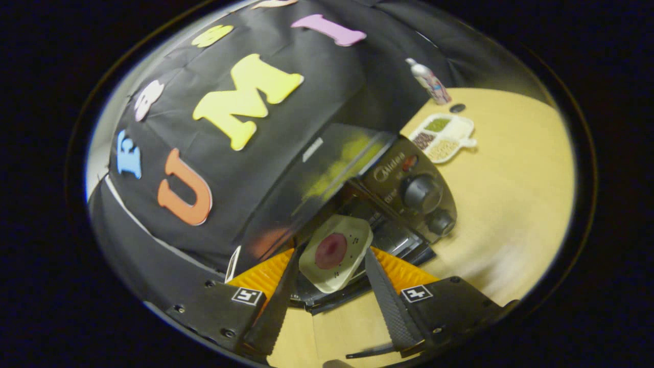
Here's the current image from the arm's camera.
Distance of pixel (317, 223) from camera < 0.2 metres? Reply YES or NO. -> YES
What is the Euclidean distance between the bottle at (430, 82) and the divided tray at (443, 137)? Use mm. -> Around 208 millimetres
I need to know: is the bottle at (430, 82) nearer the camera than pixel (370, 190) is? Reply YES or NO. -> NO
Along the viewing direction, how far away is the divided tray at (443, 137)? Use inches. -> Around 11.0 inches
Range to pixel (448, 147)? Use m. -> Around 0.255 metres
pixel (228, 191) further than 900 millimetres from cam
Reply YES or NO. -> NO
